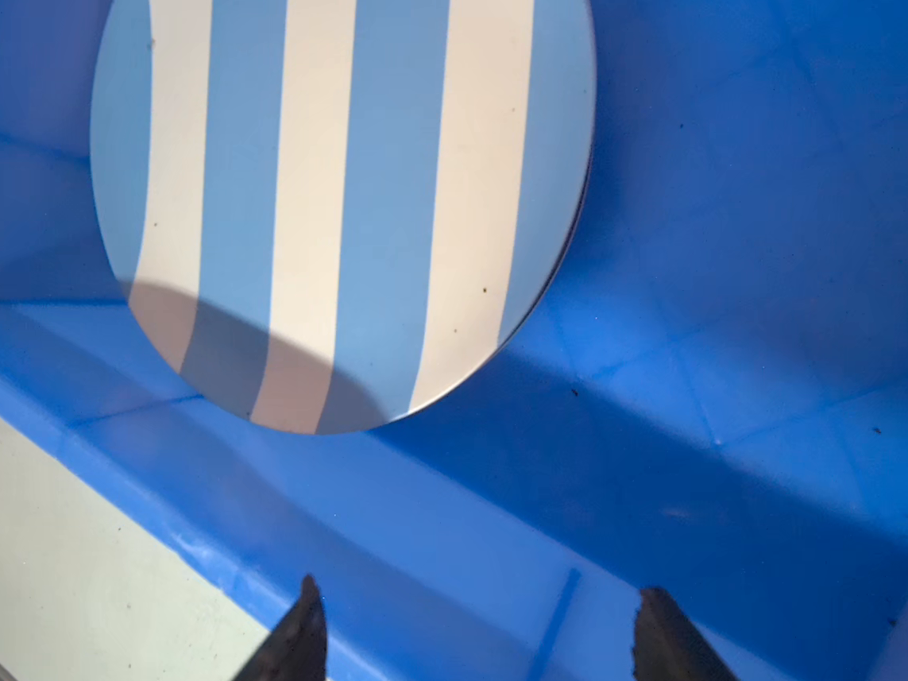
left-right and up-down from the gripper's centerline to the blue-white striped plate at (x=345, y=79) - 44 mm to the left, 72 mm up
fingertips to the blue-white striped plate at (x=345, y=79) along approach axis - 138 mm
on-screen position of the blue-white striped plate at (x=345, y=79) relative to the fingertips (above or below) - above
